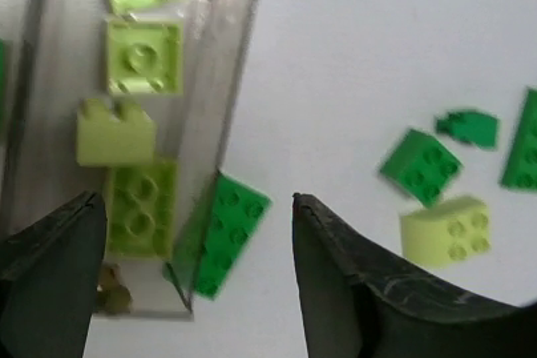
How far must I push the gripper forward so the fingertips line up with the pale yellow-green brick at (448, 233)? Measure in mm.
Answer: About 72 mm.
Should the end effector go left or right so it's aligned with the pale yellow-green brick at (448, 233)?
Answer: Right.
